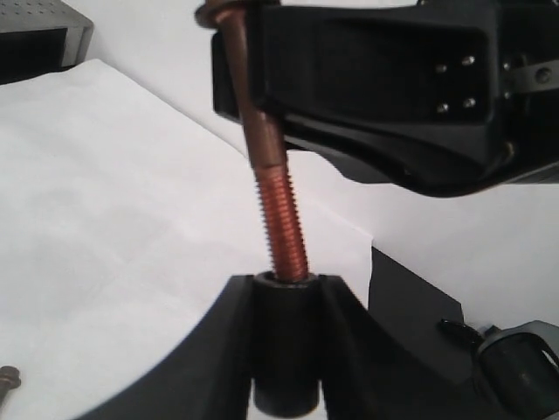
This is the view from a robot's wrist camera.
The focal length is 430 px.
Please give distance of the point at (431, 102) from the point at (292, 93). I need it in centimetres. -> approximately 3.6 centimetres
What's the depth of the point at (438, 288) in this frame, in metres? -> approximately 0.721 metres
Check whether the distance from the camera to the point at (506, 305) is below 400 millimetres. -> no
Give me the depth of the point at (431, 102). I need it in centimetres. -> approximately 10.5 centimetres
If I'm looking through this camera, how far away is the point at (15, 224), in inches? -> approximately 16.1 inches
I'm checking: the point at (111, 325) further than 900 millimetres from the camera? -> no
